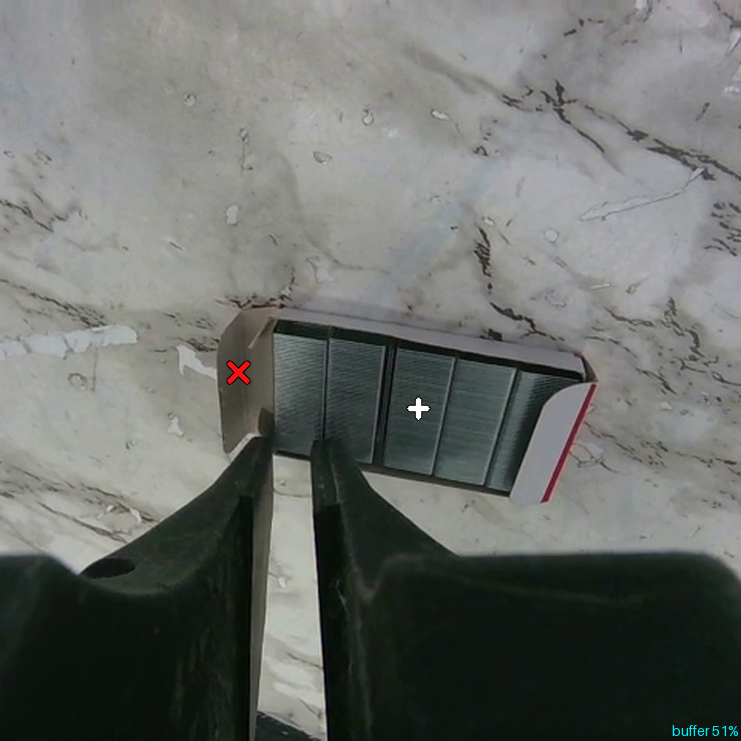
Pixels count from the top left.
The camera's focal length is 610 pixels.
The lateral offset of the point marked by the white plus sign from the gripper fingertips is 2.9 cm to the right.
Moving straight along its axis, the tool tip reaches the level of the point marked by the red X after 1.4 cm.
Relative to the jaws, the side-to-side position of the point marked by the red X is 1.3 cm to the left.
